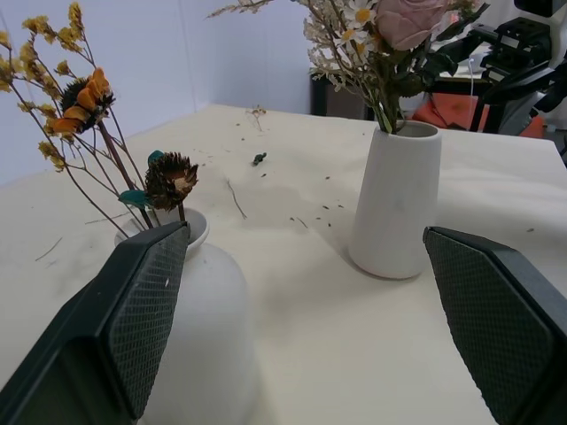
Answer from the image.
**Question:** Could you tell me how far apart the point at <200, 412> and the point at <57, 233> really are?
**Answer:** roughly 33.1 cm

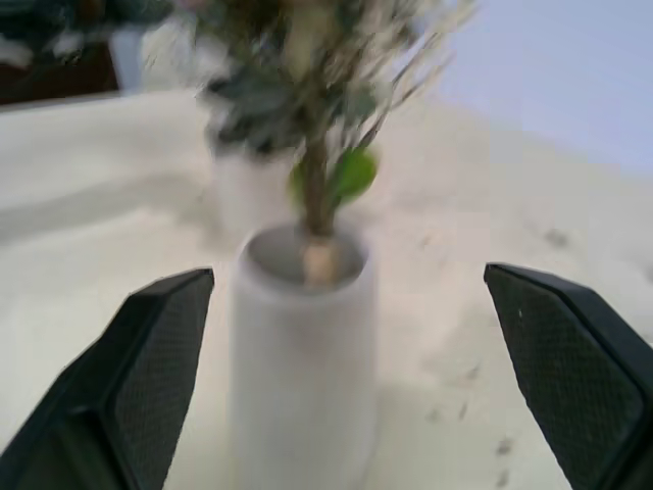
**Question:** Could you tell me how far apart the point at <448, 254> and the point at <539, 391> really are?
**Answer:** roughly 31.8 cm

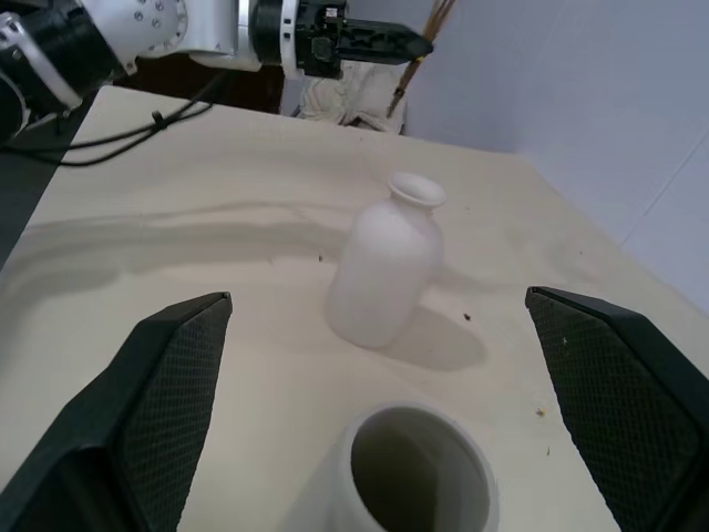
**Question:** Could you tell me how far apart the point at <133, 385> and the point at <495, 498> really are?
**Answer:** roughly 13.3 cm

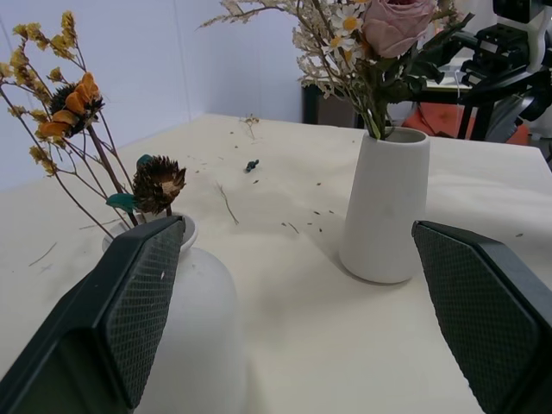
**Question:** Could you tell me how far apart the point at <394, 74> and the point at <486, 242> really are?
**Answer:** roughly 19.9 cm

